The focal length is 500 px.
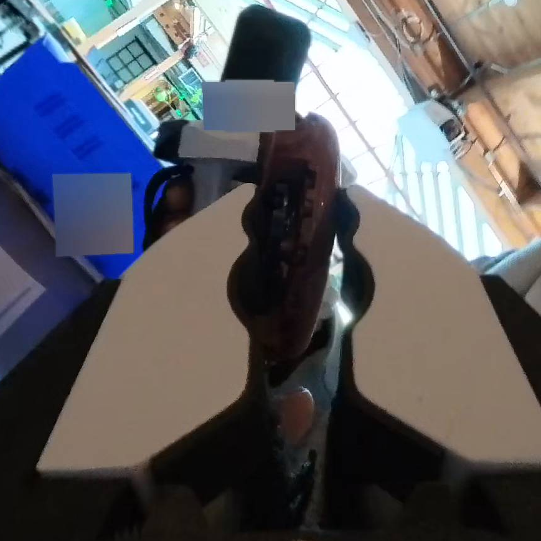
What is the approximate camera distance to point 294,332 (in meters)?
0.127

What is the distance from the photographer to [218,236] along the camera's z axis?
0.106 metres

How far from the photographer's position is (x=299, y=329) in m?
0.127

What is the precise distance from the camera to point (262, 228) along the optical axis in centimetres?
12.5

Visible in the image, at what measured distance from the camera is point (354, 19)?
155.36 inches

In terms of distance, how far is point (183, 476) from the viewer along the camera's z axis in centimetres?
7.0

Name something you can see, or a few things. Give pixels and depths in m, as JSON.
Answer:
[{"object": "blue bin", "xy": [54, 138], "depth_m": 0.439}]

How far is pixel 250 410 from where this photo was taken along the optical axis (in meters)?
0.073
